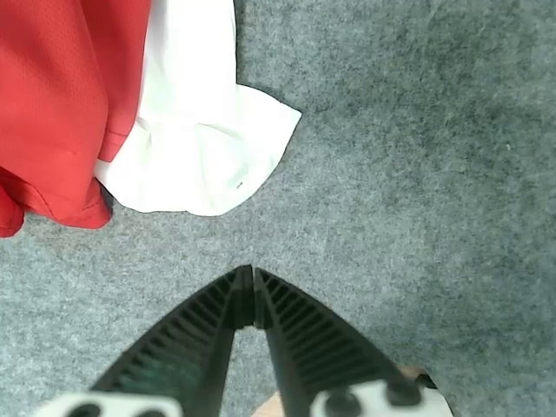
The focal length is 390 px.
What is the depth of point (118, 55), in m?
0.173
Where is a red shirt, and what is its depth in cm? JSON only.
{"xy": [61, 96], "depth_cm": 15.2}
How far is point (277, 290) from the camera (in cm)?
11.9
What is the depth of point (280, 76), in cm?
20.9
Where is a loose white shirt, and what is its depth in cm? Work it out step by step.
Position in the image: (195, 130)
Opposite edges: (173, 211), (236, 33)
Size in pixels = √((236 - 173)² + (211 - 33)²) = 189 px
Actual size ≈ 9.7 cm
Distance from the camera = focal length × actual size / size in pixels = 390 × 9.7 / 189 = 20.0 cm
